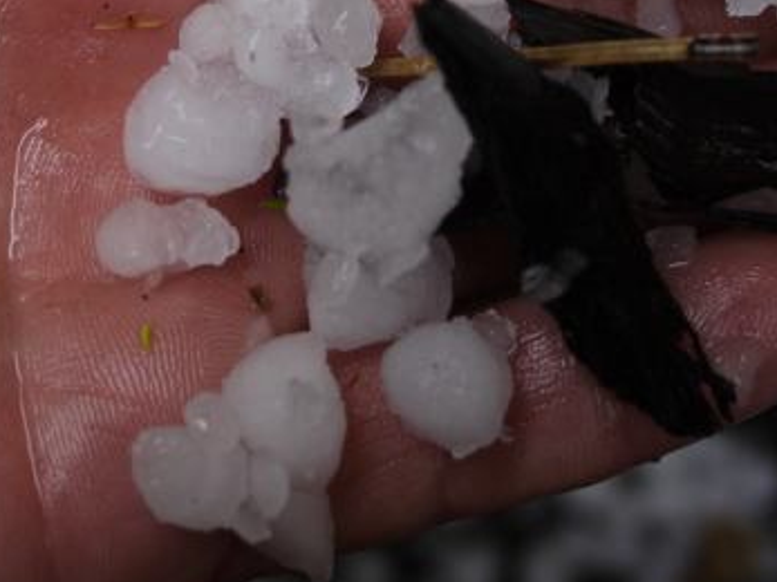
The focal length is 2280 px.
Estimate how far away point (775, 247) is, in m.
0.21
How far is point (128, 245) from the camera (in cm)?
20.4
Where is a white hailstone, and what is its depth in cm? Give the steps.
Location: (381, 175)
Opposite edges: (303, 233), (464, 119)
Size in the image = √((464 − 303)² + (233 − 119)²) = 197 px
Actual size ≈ 1.7 cm
Distance from the camera = focal length × actual size ÷ size in the image = 2280 × 1.7 ÷ 197 = 19.7 cm
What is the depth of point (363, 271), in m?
0.20
